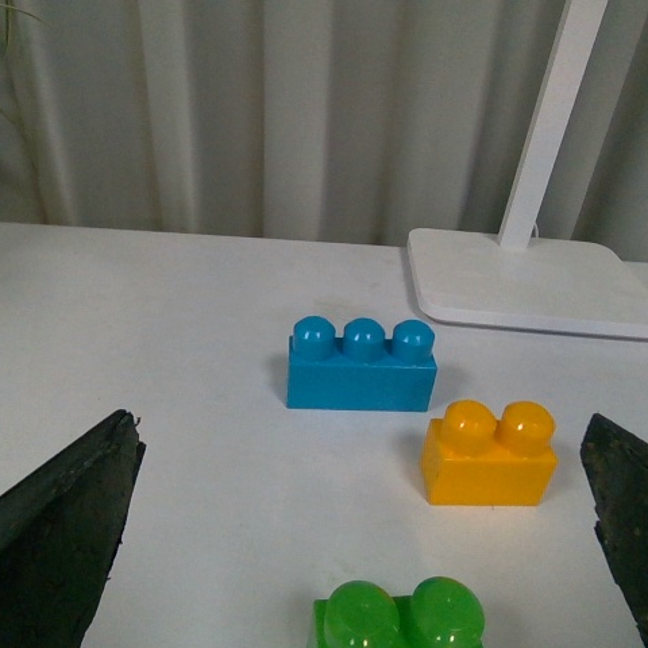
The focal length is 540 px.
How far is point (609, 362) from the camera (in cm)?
42.9
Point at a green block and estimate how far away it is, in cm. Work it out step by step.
Pixel: (361, 617)
Opposite edges: (315, 612), (482, 612)
Span in pixels = 482 − 315 = 167 px
Physical span ≈ 6.4 cm
Distance = focal length × physical span ÷ span in pixels = 540 × 6.4 ÷ 167 = 20.7 cm
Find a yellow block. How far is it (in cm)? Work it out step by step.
Pixel: (483, 459)
Opposite edges: (423, 452), (554, 452)
Span in pixels = 554 − 423 = 131 px
Physical span ≈ 6.9 cm
Distance = focal length × physical span ÷ span in pixels = 540 × 6.9 ÷ 131 = 28.4 cm
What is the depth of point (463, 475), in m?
0.289
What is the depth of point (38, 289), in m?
0.475
